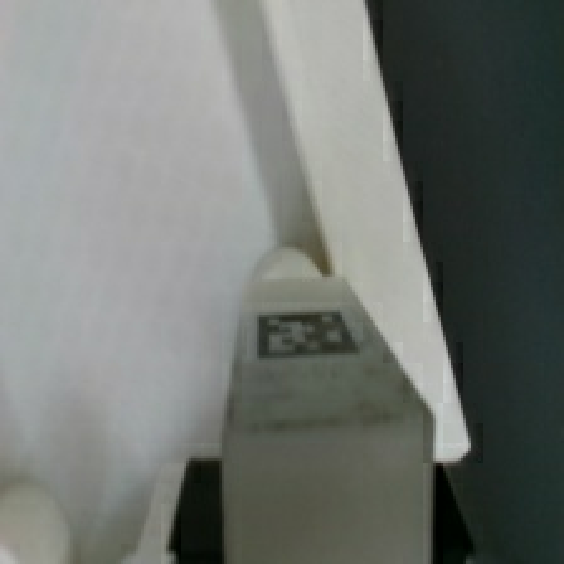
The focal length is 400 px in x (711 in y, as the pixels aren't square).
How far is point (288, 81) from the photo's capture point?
118 millimetres

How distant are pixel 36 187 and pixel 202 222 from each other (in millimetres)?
59

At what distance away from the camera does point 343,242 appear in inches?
4.86

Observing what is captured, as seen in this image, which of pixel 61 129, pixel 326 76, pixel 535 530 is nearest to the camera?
pixel 326 76

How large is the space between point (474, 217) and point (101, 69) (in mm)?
141

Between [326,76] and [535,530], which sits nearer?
[326,76]

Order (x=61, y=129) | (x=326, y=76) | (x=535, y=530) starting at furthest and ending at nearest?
(x=535, y=530) > (x=61, y=129) > (x=326, y=76)

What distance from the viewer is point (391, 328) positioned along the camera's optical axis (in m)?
0.127

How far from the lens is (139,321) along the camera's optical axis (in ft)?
0.486

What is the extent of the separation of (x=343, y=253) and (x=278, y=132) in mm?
39

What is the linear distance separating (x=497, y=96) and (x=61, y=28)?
159 millimetres

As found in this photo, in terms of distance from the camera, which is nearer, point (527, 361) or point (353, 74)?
point (353, 74)

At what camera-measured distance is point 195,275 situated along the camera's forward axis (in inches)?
5.81

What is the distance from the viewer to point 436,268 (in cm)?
15.6

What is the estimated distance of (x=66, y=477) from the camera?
0.499ft

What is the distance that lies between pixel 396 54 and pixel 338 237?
5.3cm

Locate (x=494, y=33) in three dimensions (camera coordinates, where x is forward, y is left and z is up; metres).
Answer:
(0.149, -0.078, 0.051)

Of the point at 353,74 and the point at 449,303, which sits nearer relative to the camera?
the point at 353,74

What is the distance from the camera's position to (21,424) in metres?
0.149

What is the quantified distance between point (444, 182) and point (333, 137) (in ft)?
0.186

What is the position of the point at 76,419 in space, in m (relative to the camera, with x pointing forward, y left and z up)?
(0.150, 0.079, -0.030)

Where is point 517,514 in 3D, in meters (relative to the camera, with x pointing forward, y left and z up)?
(0.166, -0.096, -0.056)

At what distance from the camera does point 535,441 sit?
0.164m
